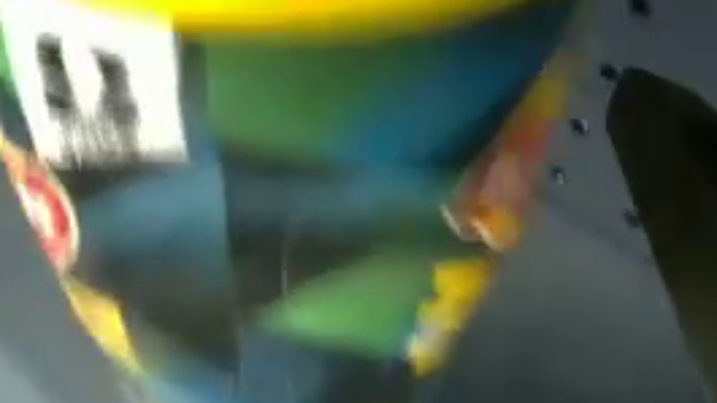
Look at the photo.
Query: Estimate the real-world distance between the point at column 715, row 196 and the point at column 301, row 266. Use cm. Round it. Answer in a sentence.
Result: The real-world distance between the point at column 715, row 196 and the point at column 301, row 266 is approximately 4 centimetres.
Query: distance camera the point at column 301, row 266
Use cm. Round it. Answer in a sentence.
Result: Looking through the camera, the point at column 301, row 266 is about 10 centimetres away.
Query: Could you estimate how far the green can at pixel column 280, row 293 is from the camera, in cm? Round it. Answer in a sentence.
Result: The distance between the lens and the green can at pixel column 280, row 293 is 10 centimetres.
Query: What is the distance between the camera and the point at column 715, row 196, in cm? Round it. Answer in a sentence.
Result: From the lens, the point at column 715, row 196 is about 10 centimetres away.
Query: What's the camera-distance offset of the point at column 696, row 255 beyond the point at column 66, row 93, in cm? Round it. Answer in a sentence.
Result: Along the optical axis, the point at column 696, row 255 is offset behind the point at column 66, row 93 by 4 centimetres.
